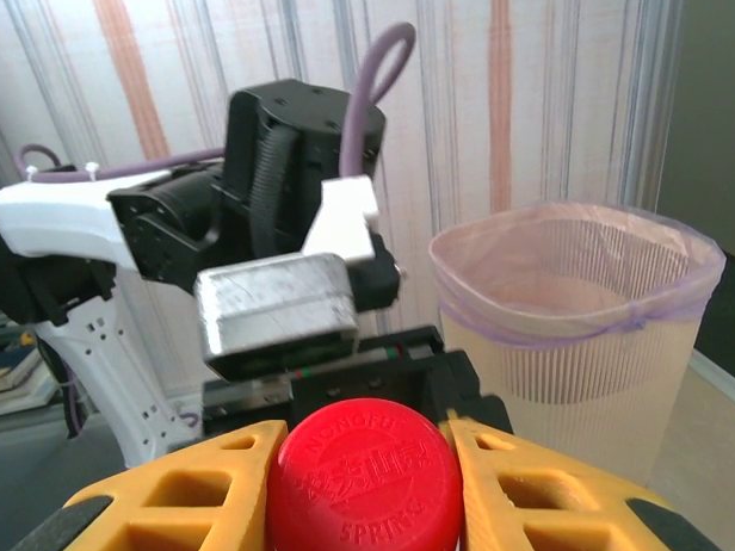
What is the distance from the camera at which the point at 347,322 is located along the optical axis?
0.419 ft

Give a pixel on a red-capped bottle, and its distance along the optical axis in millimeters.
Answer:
[365, 462], 73 millimeters

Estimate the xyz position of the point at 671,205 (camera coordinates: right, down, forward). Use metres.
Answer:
(1.759, -0.404, 2.704)

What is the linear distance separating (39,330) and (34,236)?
0.331 ft

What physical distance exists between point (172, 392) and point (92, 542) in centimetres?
88.3

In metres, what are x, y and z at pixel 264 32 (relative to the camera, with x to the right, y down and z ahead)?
(-0.142, -0.333, 0.639)

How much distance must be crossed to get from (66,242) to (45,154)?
41.9 cm

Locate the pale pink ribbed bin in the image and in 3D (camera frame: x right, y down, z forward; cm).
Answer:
(584, 372), at (20.0, 9.0, 43.4)

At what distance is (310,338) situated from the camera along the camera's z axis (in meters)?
0.13

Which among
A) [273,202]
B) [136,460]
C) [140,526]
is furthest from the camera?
[136,460]

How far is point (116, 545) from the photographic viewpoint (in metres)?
0.05

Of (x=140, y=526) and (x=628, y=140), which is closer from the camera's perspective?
(x=140, y=526)

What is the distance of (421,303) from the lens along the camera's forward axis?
0.86m

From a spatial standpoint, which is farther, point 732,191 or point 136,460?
point 732,191

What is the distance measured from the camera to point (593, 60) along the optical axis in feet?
2.35

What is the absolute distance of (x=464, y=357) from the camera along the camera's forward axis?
182mm

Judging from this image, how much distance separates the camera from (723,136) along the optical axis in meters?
2.26

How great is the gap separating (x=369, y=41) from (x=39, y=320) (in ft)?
1.76

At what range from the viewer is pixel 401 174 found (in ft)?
2.47
